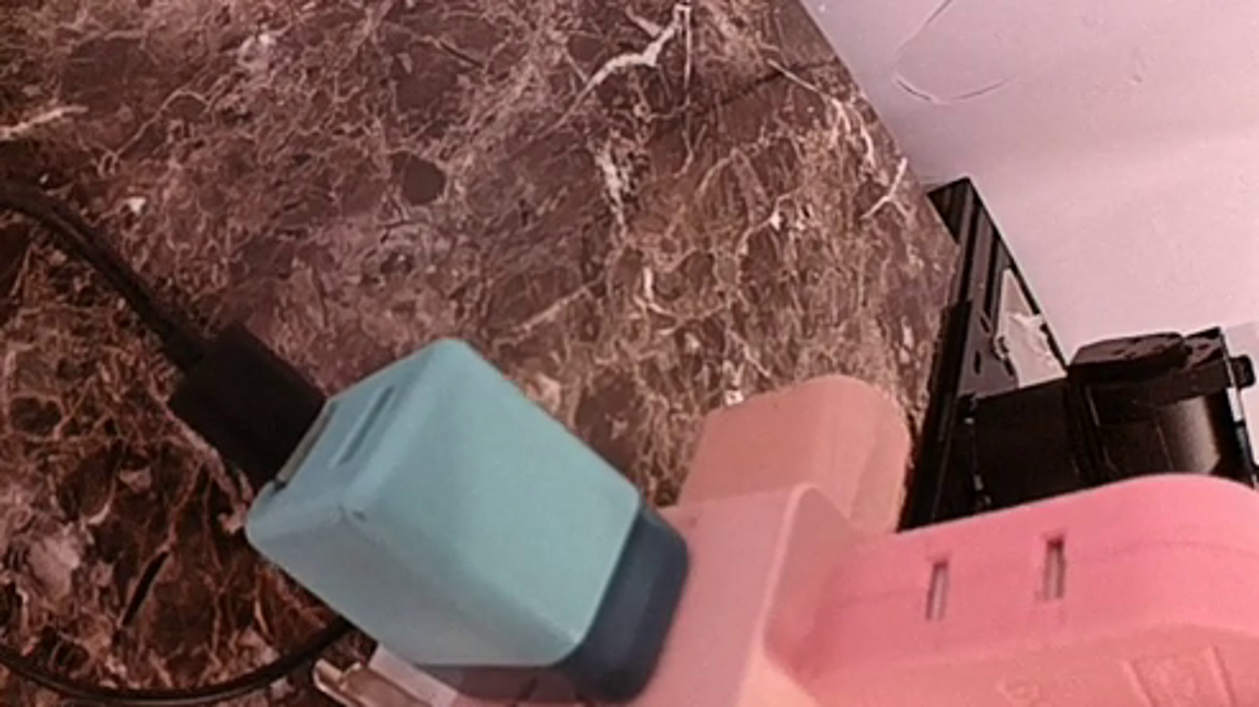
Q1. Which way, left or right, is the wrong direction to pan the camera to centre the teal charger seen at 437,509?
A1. right

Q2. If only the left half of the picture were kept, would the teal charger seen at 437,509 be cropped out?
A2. no

